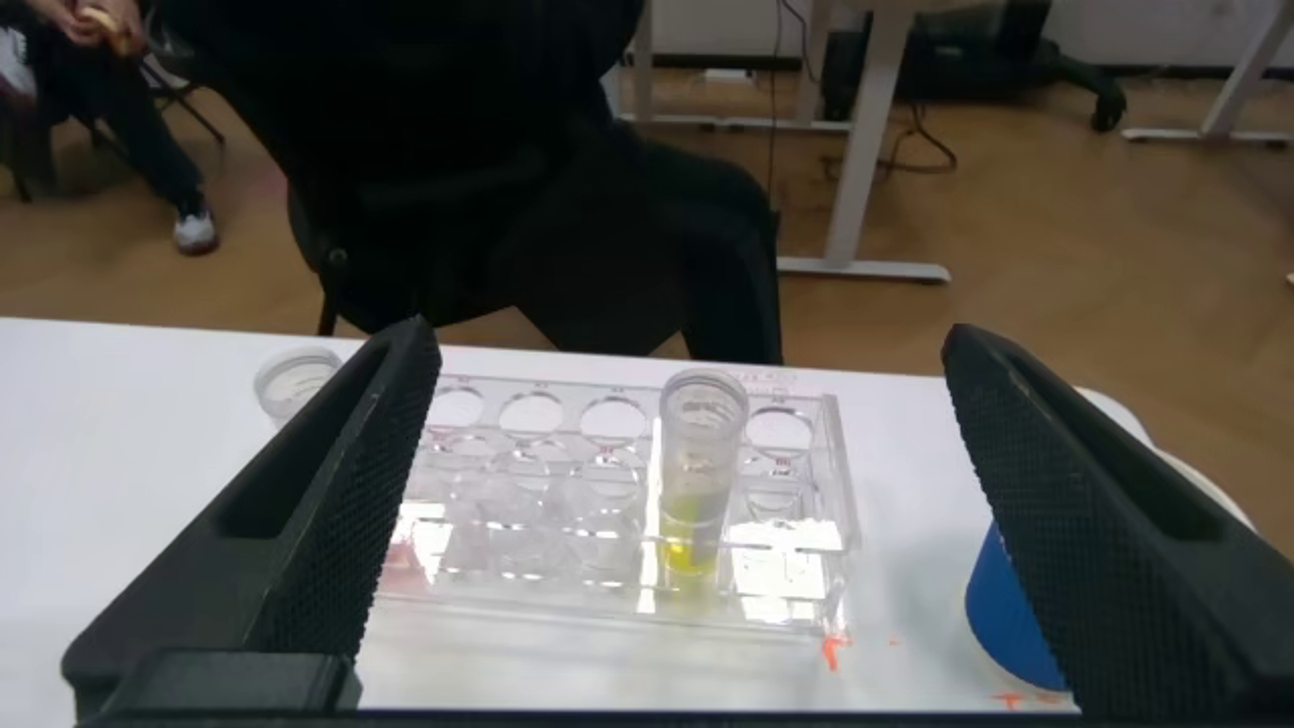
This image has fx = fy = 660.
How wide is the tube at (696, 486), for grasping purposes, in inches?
approx. 1.1 inches
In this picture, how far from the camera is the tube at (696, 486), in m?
approx. 0.239 meters
